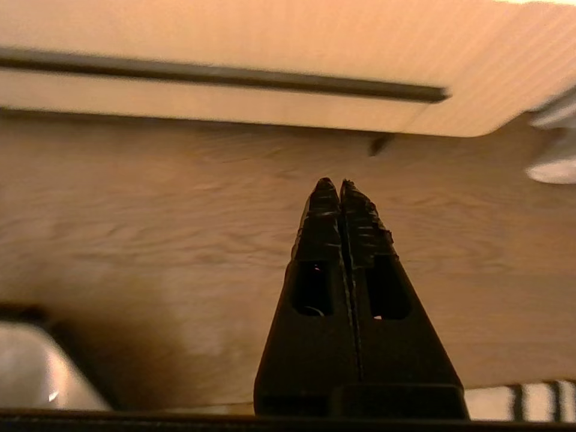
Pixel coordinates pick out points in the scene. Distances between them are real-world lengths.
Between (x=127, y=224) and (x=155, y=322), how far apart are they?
0.590ft

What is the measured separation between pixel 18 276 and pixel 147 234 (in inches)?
8.84

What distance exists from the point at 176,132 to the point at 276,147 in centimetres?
19.3

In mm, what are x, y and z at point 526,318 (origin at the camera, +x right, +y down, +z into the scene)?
(441, 189, 691)

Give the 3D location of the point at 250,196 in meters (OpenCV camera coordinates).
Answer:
(-0.068, -0.036, 0.715)

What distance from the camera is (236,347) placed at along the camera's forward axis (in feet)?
2.139

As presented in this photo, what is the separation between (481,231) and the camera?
2.381ft

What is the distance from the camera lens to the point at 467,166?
76.0 centimetres

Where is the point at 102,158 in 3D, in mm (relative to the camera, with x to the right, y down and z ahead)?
(-342, -106, 723)

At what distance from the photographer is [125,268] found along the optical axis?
678mm

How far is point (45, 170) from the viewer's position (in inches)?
28.08

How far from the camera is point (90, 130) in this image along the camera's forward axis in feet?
2.410

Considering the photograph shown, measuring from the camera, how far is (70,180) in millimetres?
712

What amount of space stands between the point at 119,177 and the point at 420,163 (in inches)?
22.46

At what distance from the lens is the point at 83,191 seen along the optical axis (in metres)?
0.708

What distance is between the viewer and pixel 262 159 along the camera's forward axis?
28.84 inches

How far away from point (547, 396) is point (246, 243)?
0.597 m

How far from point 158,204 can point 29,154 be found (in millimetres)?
258
